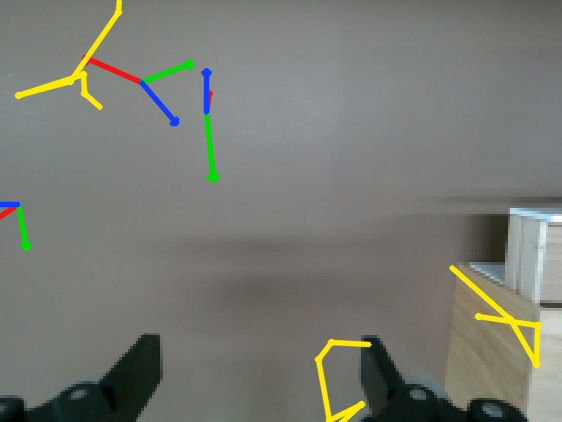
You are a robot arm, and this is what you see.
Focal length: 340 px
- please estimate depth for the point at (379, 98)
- 57.2 cm
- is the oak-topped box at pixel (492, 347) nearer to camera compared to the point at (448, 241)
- yes
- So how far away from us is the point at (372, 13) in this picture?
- 54.8 cm
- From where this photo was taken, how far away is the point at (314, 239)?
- 61.3 cm
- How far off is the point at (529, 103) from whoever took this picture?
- 57.6 cm
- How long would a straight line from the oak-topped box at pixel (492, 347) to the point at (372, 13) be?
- 55.9 cm
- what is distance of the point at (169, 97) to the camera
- 56.8 cm
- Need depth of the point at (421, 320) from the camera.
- 64.2 cm
